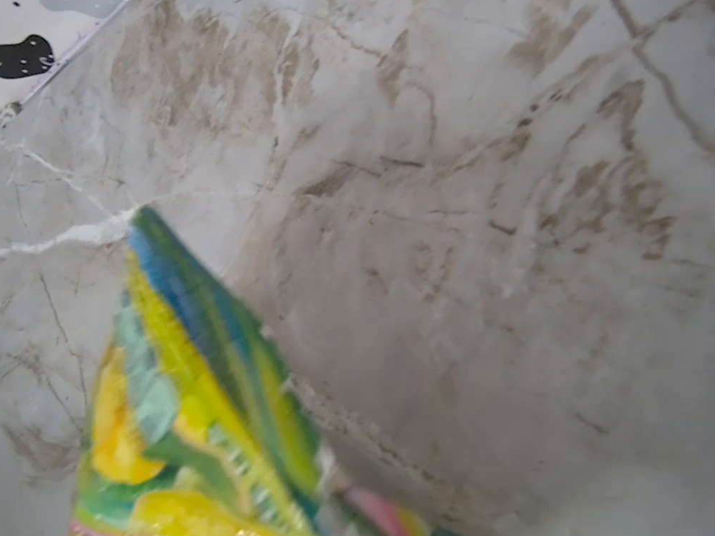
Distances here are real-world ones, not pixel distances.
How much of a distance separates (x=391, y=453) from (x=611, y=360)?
0.219ft

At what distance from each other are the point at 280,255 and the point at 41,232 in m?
0.181

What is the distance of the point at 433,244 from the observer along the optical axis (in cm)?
14.5

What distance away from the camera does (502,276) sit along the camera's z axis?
13.1 cm

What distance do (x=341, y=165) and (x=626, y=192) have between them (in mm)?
92

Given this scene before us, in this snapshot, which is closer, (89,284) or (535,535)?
(535,535)

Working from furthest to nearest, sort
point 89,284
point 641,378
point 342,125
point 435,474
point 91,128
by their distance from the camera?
point 91,128, point 89,284, point 342,125, point 435,474, point 641,378

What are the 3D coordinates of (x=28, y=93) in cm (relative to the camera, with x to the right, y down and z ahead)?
(-22.7, -11.2, 36.8)

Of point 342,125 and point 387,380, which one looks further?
point 342,125

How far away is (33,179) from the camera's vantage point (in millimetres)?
301

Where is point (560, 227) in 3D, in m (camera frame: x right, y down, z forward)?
(0.054, -0.010, 0.125)

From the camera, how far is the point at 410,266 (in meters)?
0.148

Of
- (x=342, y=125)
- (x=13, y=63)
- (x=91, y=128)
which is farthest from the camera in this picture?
(x=13, y=63)

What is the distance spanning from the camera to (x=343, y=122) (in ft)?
0.572

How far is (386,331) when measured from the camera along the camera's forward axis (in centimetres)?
14.8

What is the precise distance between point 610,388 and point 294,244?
0.113 metres

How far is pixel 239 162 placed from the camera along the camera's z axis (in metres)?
0.202

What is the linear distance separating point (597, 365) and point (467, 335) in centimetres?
3.5

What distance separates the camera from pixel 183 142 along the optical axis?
226 millimetres

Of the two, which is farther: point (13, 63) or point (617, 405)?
point (13, 63)

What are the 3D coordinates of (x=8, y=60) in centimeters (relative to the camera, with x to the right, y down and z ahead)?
(-22.4, -12.3, 34.4)

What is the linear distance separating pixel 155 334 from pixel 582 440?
3.93 inches

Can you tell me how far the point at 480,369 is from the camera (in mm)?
129
